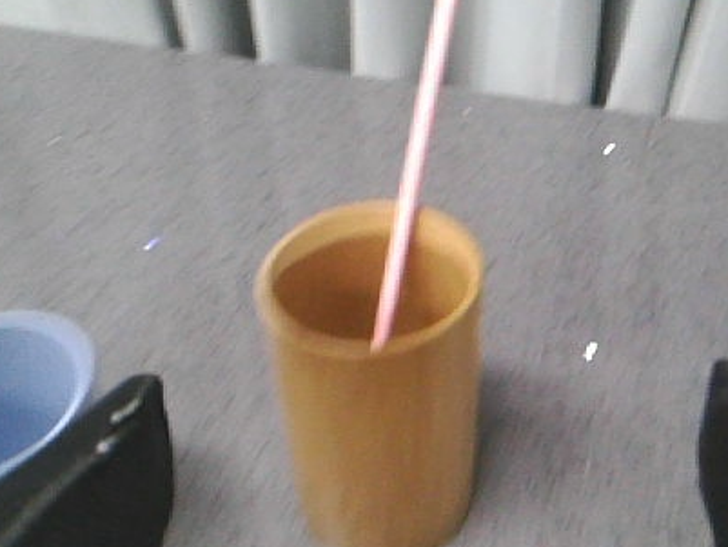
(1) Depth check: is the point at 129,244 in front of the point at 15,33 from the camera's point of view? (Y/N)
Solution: Y
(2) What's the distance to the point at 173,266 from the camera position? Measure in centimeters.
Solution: 53.8 cm
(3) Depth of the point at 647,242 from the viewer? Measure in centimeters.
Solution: 52.3 cm
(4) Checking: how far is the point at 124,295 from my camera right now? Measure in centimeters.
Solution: 52.3 cm
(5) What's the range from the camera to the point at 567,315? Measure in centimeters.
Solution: 48.5 cm
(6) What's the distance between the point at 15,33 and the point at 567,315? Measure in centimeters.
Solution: 54.0 cm
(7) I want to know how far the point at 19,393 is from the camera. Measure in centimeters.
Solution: 37.5 cm
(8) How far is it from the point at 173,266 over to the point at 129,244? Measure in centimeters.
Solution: 3.6 cm
